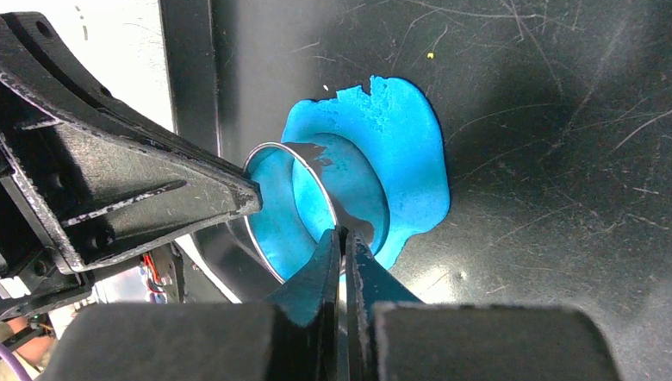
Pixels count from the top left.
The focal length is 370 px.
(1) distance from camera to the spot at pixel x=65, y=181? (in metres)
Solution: Around 0.151 m.
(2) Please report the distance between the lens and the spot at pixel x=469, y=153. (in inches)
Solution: Around 5.2 in.
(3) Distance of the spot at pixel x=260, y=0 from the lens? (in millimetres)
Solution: Around 186 mm.
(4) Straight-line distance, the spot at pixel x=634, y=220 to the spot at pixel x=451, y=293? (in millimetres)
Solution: Around 74 mm.
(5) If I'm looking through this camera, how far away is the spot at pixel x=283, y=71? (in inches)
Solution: Around 7.5 in.
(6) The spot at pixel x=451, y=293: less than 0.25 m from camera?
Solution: Yes.
